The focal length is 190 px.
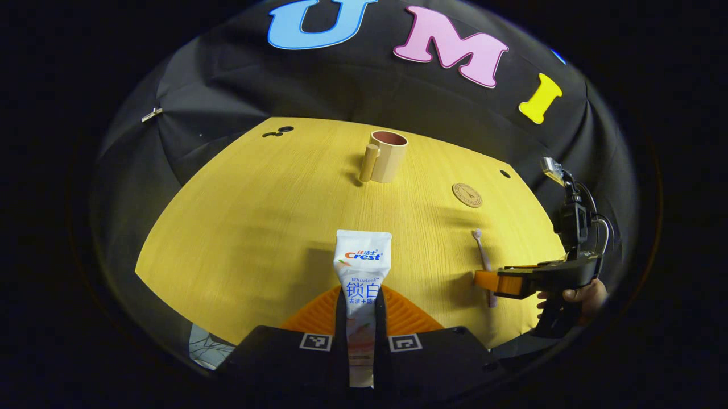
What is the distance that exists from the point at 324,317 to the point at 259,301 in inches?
6.45

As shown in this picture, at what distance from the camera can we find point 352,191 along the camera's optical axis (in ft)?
1.152

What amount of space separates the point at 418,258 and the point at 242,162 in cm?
46.0

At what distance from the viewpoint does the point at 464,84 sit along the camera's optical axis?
1.227 feet

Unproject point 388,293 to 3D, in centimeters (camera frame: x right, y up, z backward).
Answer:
(1.9, -7.2, -12.2)

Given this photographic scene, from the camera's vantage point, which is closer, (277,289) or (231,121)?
(277,289)

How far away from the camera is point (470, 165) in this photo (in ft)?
1.732

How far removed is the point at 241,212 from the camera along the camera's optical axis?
0.901 ft

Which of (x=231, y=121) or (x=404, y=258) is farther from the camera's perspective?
(x=231, y=121)

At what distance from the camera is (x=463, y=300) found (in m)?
0.221

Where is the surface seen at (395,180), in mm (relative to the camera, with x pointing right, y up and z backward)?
(72, 73, -396)

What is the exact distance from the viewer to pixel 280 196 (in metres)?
0.314

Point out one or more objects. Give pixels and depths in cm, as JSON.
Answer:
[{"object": "wooden desktop", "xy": [256, 227], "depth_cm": 26.0}, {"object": "beige cup", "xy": [386, 156], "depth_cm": 32.6}, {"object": "white toothpaste tube", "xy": [363, 267], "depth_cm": 13.2}, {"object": "round coaster", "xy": [468, 194], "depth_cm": 40.6}]

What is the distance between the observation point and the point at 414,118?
54.3 centimetres

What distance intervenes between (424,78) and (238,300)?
0.726 m

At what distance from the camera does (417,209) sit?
342 millimetres

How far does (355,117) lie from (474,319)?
0.713m

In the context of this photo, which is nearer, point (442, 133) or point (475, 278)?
point (475, 278)
